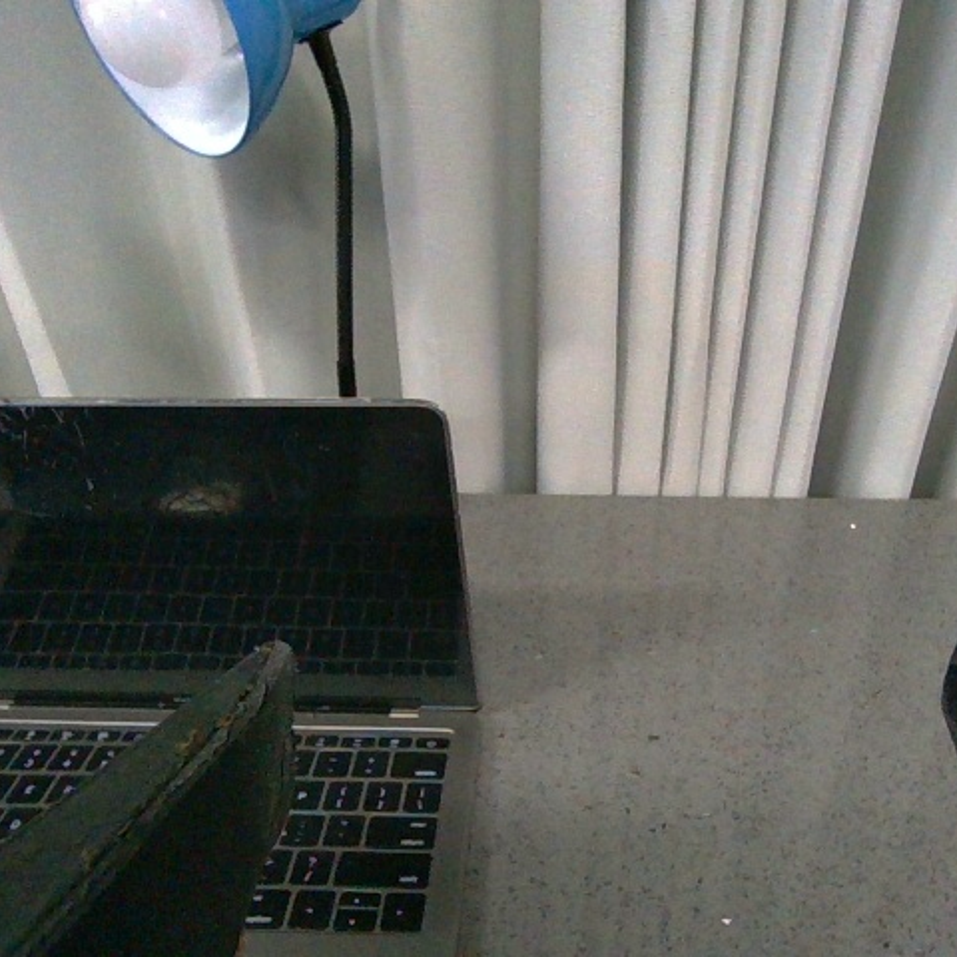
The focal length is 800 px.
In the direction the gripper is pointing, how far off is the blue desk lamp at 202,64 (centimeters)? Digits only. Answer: 33.2
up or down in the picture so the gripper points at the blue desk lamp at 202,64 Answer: up
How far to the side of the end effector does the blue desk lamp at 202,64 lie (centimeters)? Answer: left: 16.4
